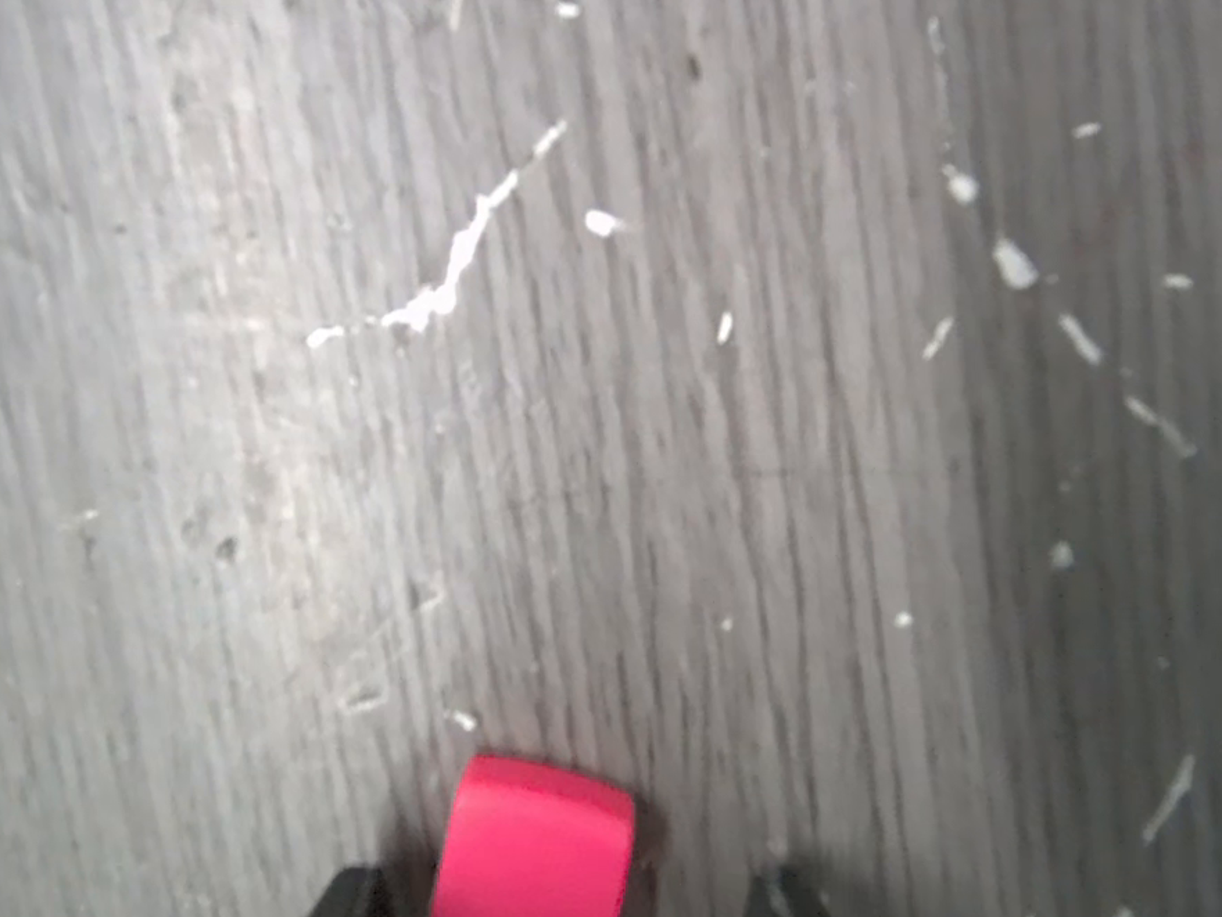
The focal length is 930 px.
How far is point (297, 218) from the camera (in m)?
0.091
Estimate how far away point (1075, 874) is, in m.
0.091
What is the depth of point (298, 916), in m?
0.098
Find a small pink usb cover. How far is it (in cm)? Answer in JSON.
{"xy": [529, 877], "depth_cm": 8.9}
